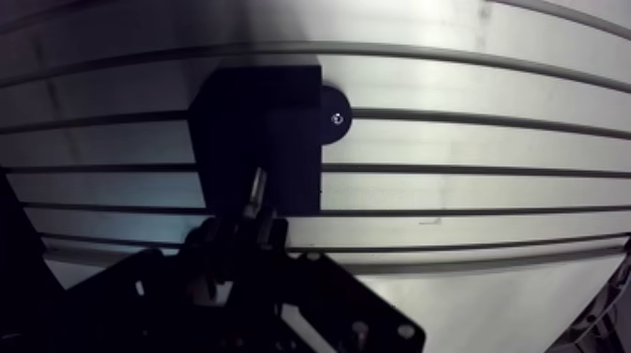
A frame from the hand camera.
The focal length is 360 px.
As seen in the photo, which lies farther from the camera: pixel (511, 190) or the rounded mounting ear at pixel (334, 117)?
Pixel (511, 190) is the farther one.
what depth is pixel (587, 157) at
It's roughly 10.9 inches from the lens.
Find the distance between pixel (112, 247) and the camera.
The camera is 14.3 inches from pixel (112, 247).
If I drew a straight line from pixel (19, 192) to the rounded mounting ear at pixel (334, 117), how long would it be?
Around 14.3 inches, point to point.
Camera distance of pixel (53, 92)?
Pixel (53, 92) sits about 9.6 inches away.
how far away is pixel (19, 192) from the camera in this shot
That's 12.4 inches.
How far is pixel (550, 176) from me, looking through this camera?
The camera is 11.6 inches from pixel (550, 176).
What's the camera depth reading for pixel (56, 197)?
The depth is 12.5 inches.
